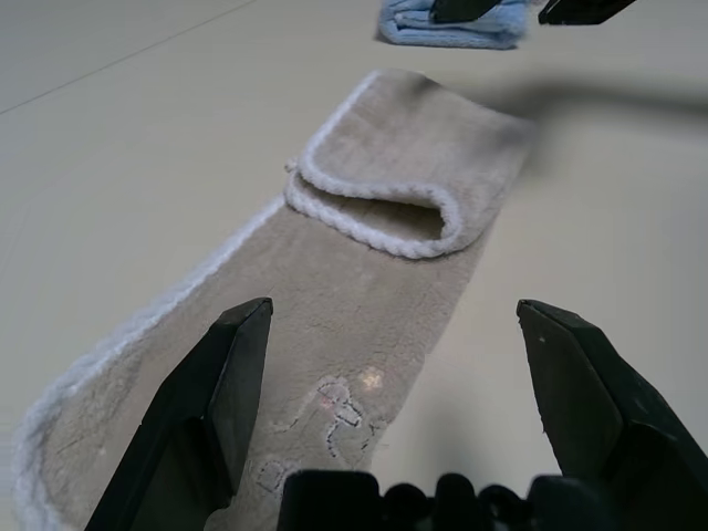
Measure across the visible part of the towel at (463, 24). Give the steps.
Real span ≈ 14.8 cm
Opposite edges: (379, 24), (524, 24)
Span in pixels = 524 − 379 = 145 px
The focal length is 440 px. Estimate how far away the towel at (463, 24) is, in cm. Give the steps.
Depth = focal length × real span / span in pixels = 440 × 14.8 / 145 = 44.9 cm
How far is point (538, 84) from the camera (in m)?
0.389
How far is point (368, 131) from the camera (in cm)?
28.8
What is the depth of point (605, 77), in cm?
39.8
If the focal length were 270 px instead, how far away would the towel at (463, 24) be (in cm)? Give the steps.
Depth = focal length × real span / span in pixels = 270 × 14.8 / 145 = 27.6 cm
